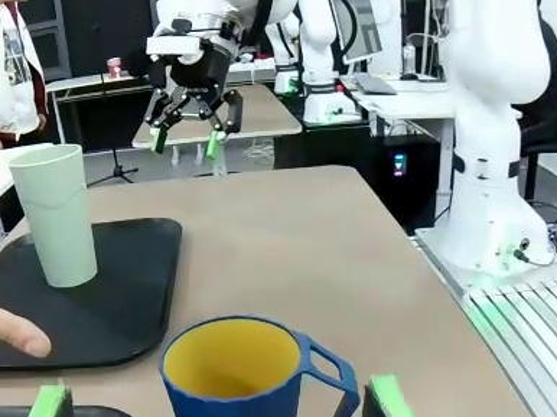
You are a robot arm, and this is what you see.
Horizontal move in the image needed to bring the mint-green cup to the blue mug: right.
the depth move for the mint-green cup to reach the blue mug, relative to the camera, is closer
The answer for where the blue mug is vertically in the image relative to the mint-green cup is down.
